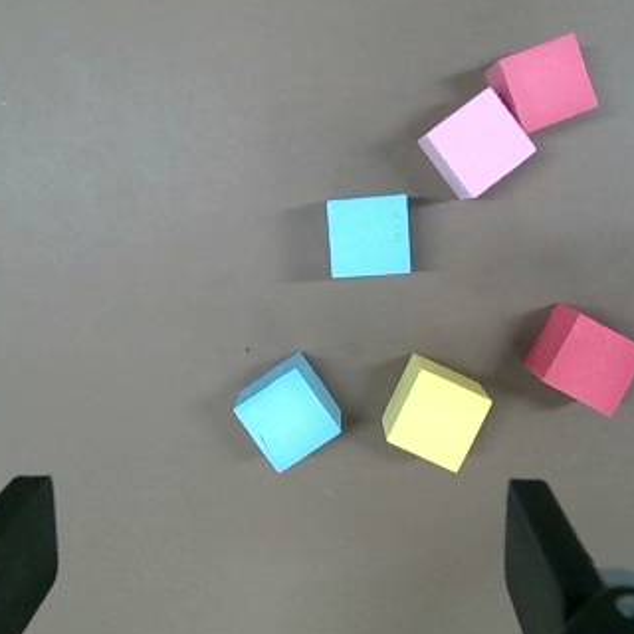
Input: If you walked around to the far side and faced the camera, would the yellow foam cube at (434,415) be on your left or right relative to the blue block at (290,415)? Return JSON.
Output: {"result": "left"}
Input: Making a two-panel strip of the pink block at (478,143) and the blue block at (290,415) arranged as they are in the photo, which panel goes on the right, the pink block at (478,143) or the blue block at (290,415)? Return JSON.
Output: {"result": "the pink block"}
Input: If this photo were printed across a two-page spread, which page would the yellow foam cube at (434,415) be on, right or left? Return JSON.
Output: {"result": "right"}
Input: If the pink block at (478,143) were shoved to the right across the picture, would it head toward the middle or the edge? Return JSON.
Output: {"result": "the edge"}
